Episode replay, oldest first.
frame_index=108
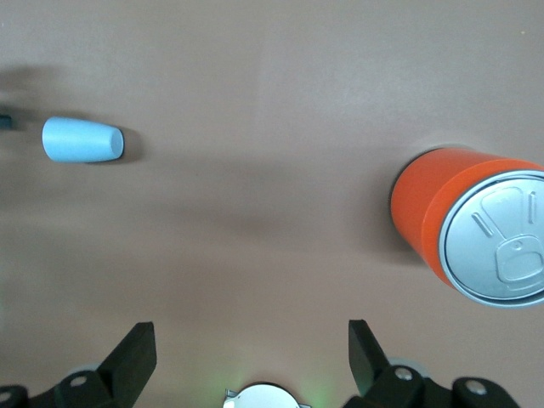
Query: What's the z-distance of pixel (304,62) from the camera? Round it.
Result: It's roughly 21 inches from the lens.
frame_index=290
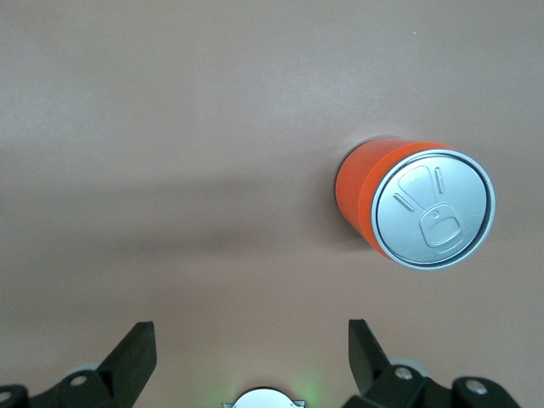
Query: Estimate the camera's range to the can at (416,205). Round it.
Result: It's roughly 17 inches from the lens.
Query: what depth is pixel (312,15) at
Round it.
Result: Looks like 22 inches.
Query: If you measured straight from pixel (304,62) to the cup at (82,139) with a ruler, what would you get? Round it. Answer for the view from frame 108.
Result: Looks like 15 inches.
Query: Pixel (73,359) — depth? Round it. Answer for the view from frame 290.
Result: Pixel (73,359) sits about 28 inches away.
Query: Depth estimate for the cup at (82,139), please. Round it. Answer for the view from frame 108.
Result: Depth: 21 inches.
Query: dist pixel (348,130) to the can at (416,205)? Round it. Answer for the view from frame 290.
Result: Close to 9 inches.
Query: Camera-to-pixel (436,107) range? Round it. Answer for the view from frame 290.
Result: It's about 23 inches away.
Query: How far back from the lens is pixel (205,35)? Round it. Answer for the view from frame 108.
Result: Approximately 21 inches.
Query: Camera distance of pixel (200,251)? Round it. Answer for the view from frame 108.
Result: Depth: 25 inches.
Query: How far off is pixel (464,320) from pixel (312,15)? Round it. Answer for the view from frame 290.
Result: Just about 27 inches.
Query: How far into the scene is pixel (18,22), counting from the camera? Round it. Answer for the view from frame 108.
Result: 22 inches, roughly.
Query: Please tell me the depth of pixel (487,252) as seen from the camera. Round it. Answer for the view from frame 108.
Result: Looks like 15 inches.
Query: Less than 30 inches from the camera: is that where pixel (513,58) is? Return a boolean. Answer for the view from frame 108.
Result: true
